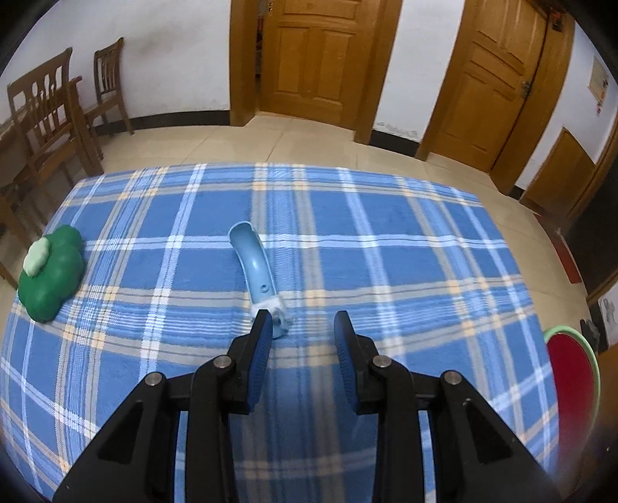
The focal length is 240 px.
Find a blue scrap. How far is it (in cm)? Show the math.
Position in the image: (255, 271)
Edge pixels: (235, 223), (279, 338)
Apparent size = √((279 - 235)² + (338 - 223)²) = 123 px
Real size ≈ 7.6 cm
Distance from the camera = focal length × real size / apparent size = 240 × 7.6 / 123 = 14.8 cm
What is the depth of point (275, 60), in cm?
129.1
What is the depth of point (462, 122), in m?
1.31
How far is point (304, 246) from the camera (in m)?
0.17
